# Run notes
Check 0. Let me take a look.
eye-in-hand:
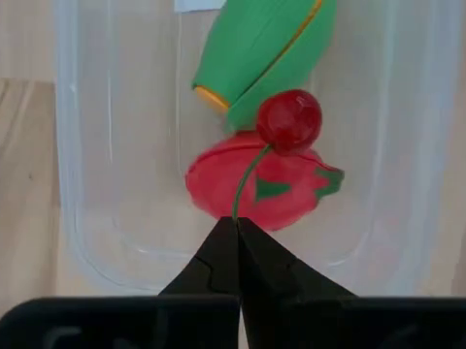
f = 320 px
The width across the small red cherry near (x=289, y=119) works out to 1.0 in.
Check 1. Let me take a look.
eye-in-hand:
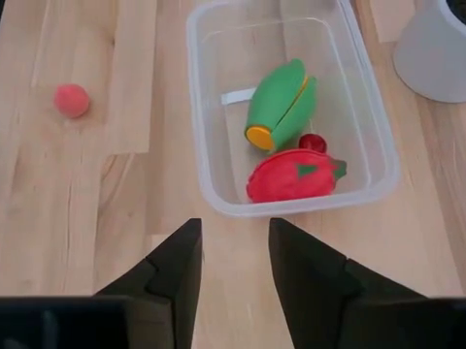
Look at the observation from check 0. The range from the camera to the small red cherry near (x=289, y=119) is 4.6 in.
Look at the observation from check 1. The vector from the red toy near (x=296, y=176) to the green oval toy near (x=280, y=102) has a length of 2.5 in.
